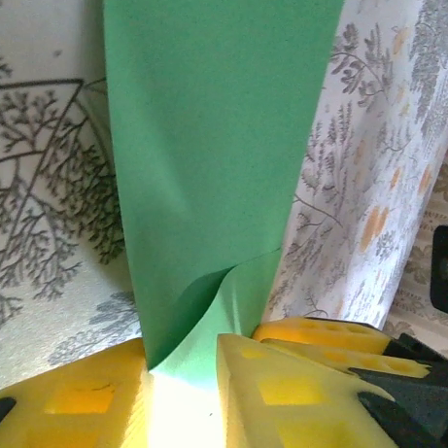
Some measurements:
Distance and direction, both horizontal and vertical, from the gripper's aim to the paper @ x=215, y=137? Use centimetres. Answer in a sentence. Answer: Lining the jaws up with the paper @ x=215, y=137 requires a translation of 0.8 cm right and 4.6 cm up.
Give the along-axis distance from the fingertip plane to the paper @ x=215, y=137. Use centimetres. Answer in a sentence. Answer: To be level with the paper @ x=215, y=137, the gripper must still advance 3.2 cm.
